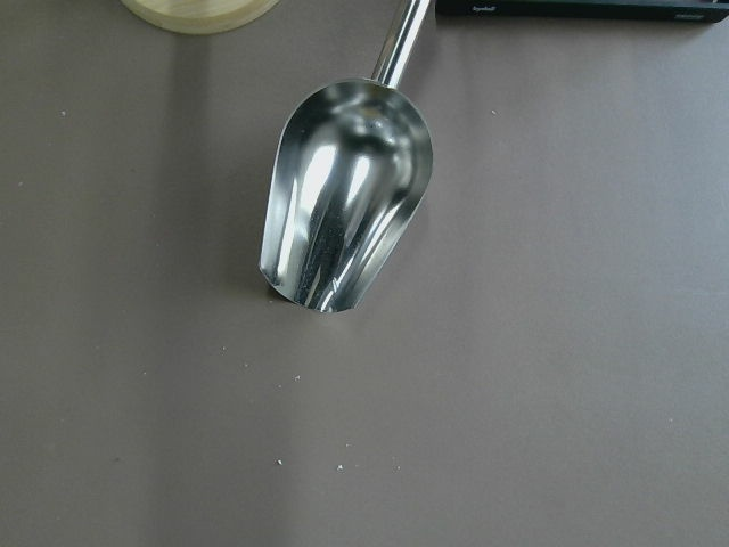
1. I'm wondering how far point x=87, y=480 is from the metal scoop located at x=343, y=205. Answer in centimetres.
As the crow flies, the metal scoop located at x=343, y=205 to point x=87, y=480 is 24.4 centimeters.
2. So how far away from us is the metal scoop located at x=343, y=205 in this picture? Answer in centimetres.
The camera is separated from the metal scoop located at x=343, y=205 by 33.9 centimeters.
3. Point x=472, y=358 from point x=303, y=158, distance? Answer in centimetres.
The straight-line distance between point x=472, y=358 and point x=303, y=158 is 17.1 centimeters.
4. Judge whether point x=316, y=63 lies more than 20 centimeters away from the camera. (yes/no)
Yes
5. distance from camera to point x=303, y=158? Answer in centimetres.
Measured from the camera, point x=303, y=158 is 33.2 centimeters away.
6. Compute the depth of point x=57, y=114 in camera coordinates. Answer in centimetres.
The estimated depth of point x=57, y=114 from the camera is 36.8 centimeters.
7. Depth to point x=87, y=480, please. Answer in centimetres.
The depth of point x=87, y=480 is 34.2 centimeters.
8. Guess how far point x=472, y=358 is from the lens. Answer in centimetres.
In camera coordinates, point x=472, y=358 has a depth of 35.2 centimeters.
